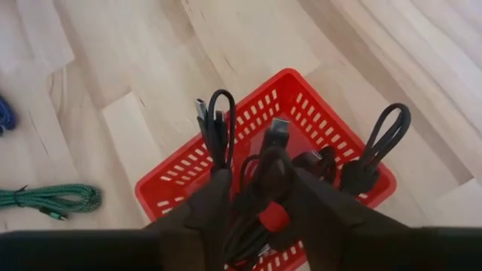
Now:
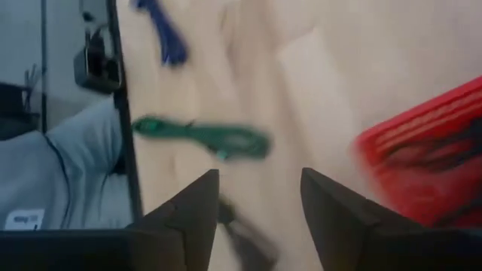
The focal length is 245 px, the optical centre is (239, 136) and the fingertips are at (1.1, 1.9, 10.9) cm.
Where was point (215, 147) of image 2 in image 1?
[48, 209]
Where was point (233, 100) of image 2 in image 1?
[65, 159]
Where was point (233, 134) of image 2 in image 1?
[65, 192]
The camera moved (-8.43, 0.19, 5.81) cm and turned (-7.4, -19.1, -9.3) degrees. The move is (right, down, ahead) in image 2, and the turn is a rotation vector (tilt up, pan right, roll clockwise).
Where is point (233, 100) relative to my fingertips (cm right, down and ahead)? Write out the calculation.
In image 1: (65, 159)
Lens distortion: small
Corrected for the turn = (65, 159) rotated by (7.4, 19.1, 9.3) degrees = (168, 108)
Disparity in x = 168 - 233 = -65 px
Pixels from centre = 168 - 239 = -71 px
Depth = (focal length * move right - pixels from centre * move ahead) / disparity = (245 * (-8.43) - (-71) * 5.81) / (-65) = (-2065.35 - (-412.51)) / (-65) = -1652.84 / (-65) = 25.4 cm
Right of the camera = (x - centre x) * depth / focal length = (233 - 239) * 25.4 / 245 = -0.6 cm
Down from the camera = (y - centre y) * depth / focal length = (100 - 136) * 25.4 / 245 = -3.7 cm
Offset = (right, down, depth) - fingertips = (-0.6, -3.7, 25.4) - (1.1, 1.9, 10.9) = (-1.7, -5.6, 14.5) cm
If I closed now, would that point be between the fingertips? no
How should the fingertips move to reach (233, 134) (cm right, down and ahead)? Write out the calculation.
In image 1: (65, 192)
Lens distortion: small
Corrected for the turn = (65, 192) rotated by (7.4, 19.1, 9.3) degrees = (166, 135)
Disparity in x = 166 - 233 = -67 px
Pixels from centre = 166 - 239 = -73 px
Depth = (focal length * move right - pixels from centre * move ahead) / disparity = (245 * (-8.43) - (-73) * 5.81) / (-67) = (-2065.35 - (-424.13)) / (-67) = -1641.22 / (-67) = 24.5 cm
Right of the camera = (x - centre x) * depth / focal length = (233 - 239) * 24.5 / 245 = -0.6 cm
Down from the camera = (y - centre y) * depth / focal length = (134 - 136) * 24.5 / 245 = -0.2 cm
Offset = (right, down, depth) - fingertips = (-0.6, -0.2, 24.5) - (1.1, 1.9, 10.9) = (-1.7, -2.1, 13.6) cm
If I closed now, would that point be between the fingertips? no
